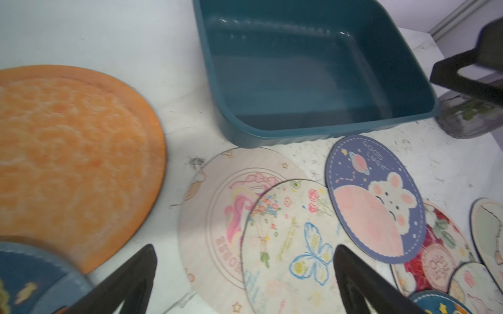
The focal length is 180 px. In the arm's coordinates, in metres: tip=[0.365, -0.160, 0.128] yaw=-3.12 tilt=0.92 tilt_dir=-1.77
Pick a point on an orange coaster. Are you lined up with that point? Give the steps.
Orange coaster: pixel (82, 145)
Where the gripper would land if it went straight down: (221, 247)
Offset right in the picture: about -0.147 m
Offset up in the picture: about 0.089 m
Picture right, in the arm's axes = (cos(yaw), sin(yaw)) = (cos(-3.12), sin(-3.12)) = (-1.000, -0.022)
Picture up, in the arm's axes = (-sin(yaw), cos(yaw)) = (0.022, -1.000)
Move = offset right * picture right + offset up * picture up = -0.147 * (-1.000, -0.022) + 0.089 * (0.022, -1.000) = (0.149, -0.086) m
Target = tip + move = (0.365, -0.160) + (0.149, -0.086) = (0.514, -0.246) m
Length of the move = sqrt(0.149^2 + (-0.086)^2) = 0.172 m
Lined up (within 0.02 m)? 0.172 >= 0.02, so no
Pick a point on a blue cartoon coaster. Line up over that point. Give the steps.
Blue cartoon coaster: pixel (372, 190)
Where the gripper would land if it went straight down: (221, 247)
Offset right in the picture: about 0.228 m
Offset up in the picture: about 0.070 m
Picture right, in the arm's axes = (cos(yaw), sin(yaw)) = (cos(-3.12), sin(-3.12)) = (-1.000, -0.022)
Picture up, in the arm's axes = (-sin(yaw), cos(yaw)) = (0.022, -1.000)
Move = offset right * picture right + offset up * picture up = 0.228 * (-1.000, -0.022) + 0.070 * (0.022, -1.000) = (-0.226, -0.075) m
Target = tip + move = (0.365, -0.160) + (-0.226, -0.075) = (0.139, -0.235) m
Length of the move = sqrt((-0.226)^2 + (-0.075)^2) = 0.238 m
Lined up already (within 0.02 m)? 0.238 >= 0.02, so no
